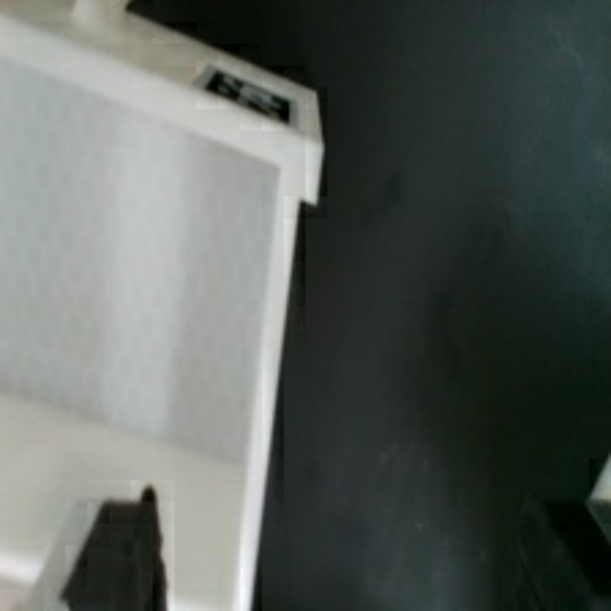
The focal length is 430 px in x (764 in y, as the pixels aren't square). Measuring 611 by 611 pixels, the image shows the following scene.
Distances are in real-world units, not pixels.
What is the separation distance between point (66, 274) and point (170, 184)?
39 mm

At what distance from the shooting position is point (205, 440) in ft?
0.51

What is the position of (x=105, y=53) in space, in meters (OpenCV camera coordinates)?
(-0.043, -0.029, 0.090)

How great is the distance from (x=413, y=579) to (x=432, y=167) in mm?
95

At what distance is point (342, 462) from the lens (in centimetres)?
16.1

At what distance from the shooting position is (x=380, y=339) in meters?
0.15

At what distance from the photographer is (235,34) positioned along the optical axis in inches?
5.05

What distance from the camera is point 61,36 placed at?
8.8cm

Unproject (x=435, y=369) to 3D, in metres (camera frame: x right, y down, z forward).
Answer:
(0.045, 0.014, 0.154)

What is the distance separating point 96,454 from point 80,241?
0.04 meters

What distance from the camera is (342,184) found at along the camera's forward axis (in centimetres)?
13.9

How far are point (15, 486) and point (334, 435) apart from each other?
0.334 feet

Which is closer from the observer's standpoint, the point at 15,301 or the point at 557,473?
the point at 15,301

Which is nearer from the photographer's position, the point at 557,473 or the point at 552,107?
the point at 552,107

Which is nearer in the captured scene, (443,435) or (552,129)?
(552,129)

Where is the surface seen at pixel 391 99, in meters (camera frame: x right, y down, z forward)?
(0.025, -0.035, 0.133)

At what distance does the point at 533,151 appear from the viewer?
0.451 feet

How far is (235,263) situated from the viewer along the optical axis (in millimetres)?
142

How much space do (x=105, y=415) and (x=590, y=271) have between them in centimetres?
17.0

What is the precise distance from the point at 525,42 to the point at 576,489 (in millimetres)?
99

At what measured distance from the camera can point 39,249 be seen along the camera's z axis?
13.9 cm
